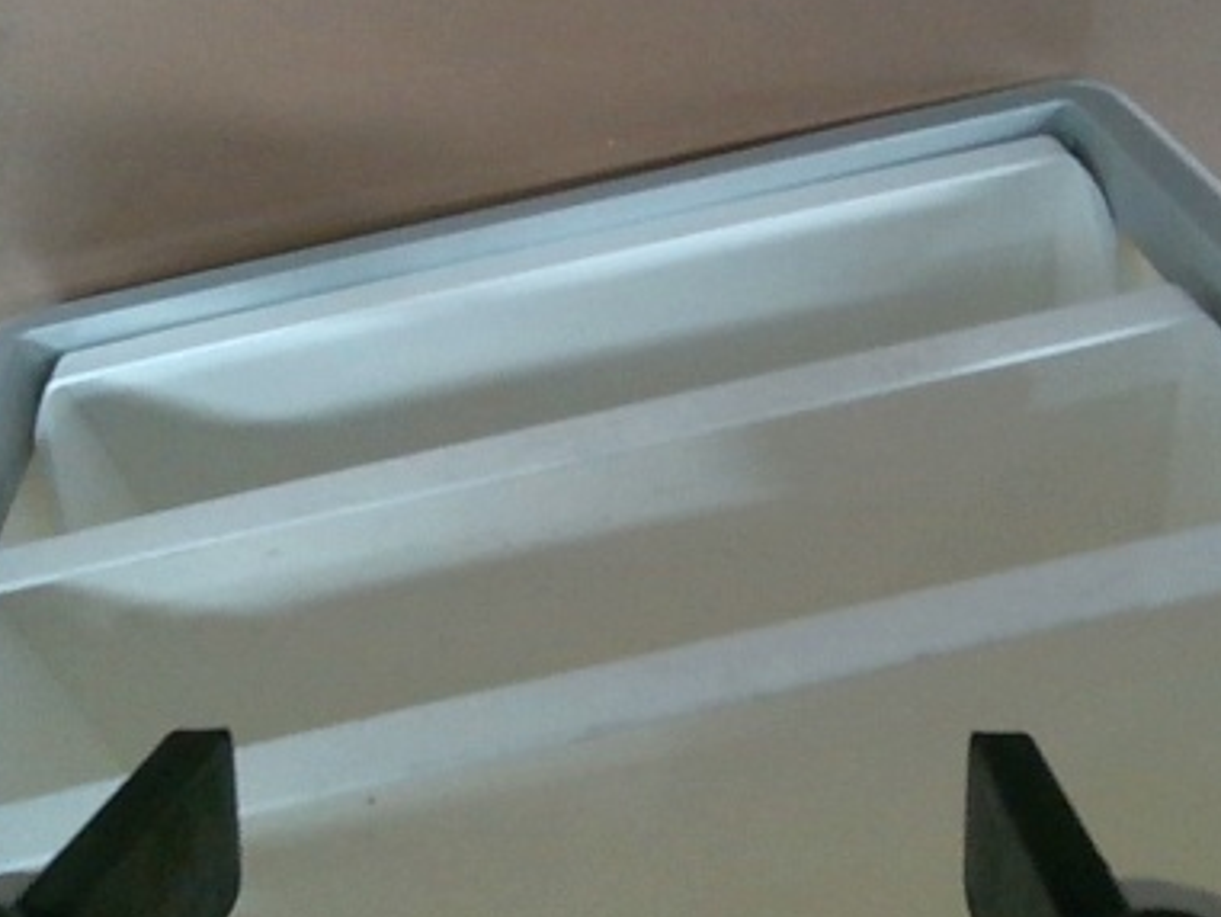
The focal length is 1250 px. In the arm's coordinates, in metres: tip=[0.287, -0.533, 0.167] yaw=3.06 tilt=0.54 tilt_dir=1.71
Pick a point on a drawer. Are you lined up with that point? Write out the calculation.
Drawer: pixel (703, 674)
Where the gripper would land: (539, 196)
Error right in the picture ≈ 0.018 m
Error up in the picture ≈ -0.007 m
Picture right, in the arm's axes = (cos(yaw), sin(yaw)) = (cos(3.06), sin(3.06)) = (-0.997, 0.082)
Picture up, in the arm's axes = (-sin(yaw), cos(yaw)) = (-0.082, -0.997)
Move = error right × picture right + error up × picture up = 0.018 × (-0.997, 0.082) + (-0.007) × (-0.082, -0.997) = (-0.017, 0.008) m
Goal = tip + move = (0.287, -0.533) + (-0.017, 0.008) = (0.270, -0.525) m
Distance to move = √((-0.017)² + 0.008²) = 0.019 m
Lined up (within 0.02 m)? 0.019 < 0.02, so yes
